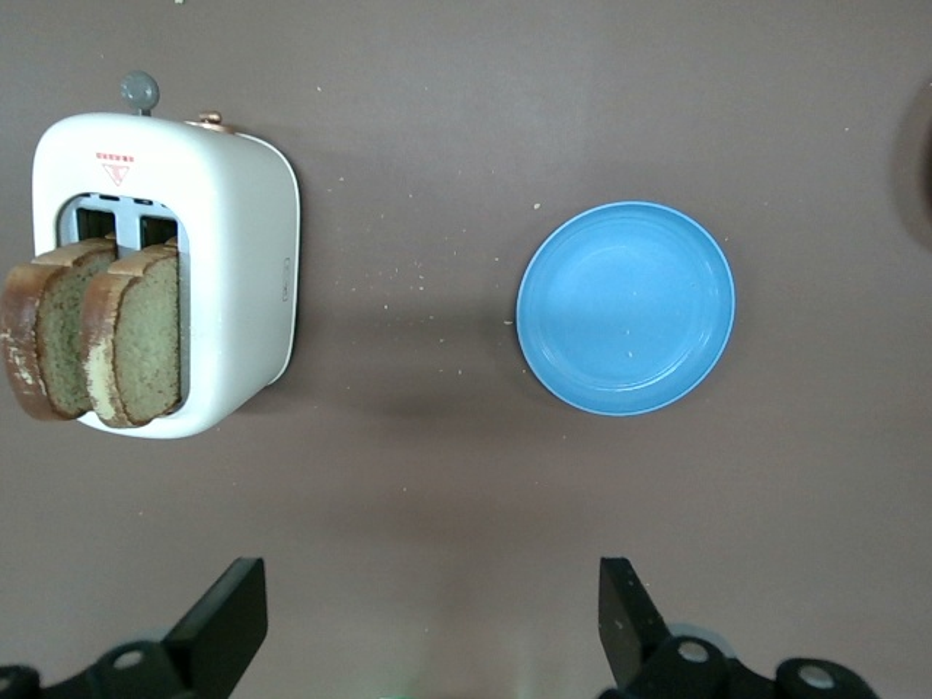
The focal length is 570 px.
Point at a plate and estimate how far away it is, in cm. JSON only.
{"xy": [626, 297], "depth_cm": 53.0}
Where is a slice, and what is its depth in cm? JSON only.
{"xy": [44, 290], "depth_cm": 31.4}
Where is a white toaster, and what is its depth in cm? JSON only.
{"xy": [153, 181], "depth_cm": 35.8}
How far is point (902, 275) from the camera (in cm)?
52.4
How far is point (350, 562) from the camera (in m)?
0.619
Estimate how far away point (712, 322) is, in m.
0.526
